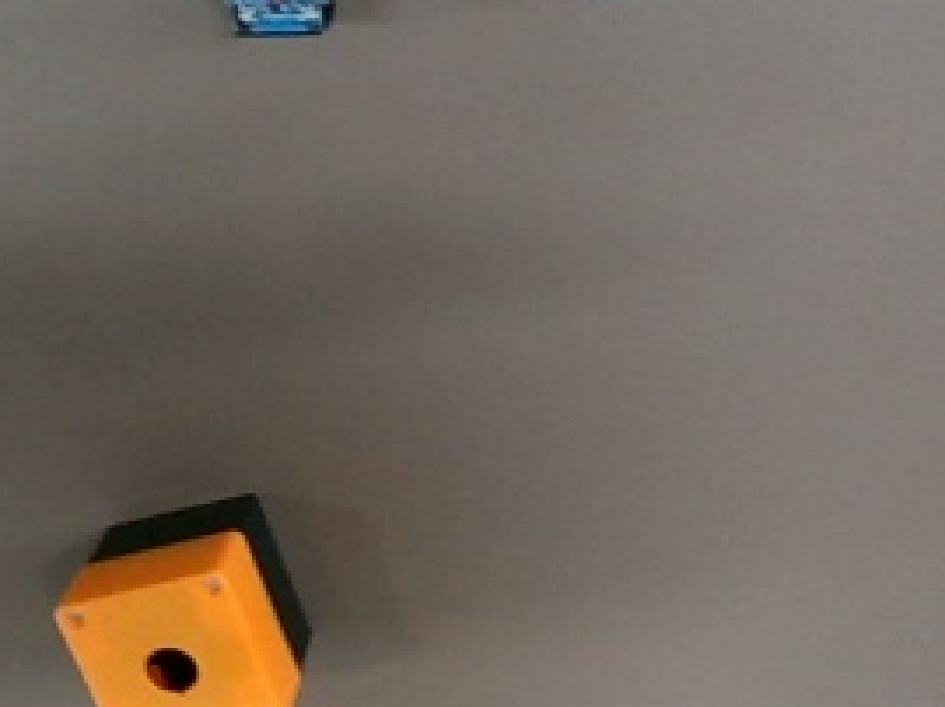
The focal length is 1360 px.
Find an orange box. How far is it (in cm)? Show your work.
Pixel: (180, 617)
Edges: (76, 655), (298, 604)
Apparent size = sqrt((298 - 76)^2 + (655 - 604)^2) = 228 px
Actual size ≈ 9.1 cm
Depth = focal length * actual size / apparent size = 1360 * 9.1 / 228 = 54.3 cm
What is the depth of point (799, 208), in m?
0.543
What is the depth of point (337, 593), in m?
0.603
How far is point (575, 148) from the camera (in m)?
0.533
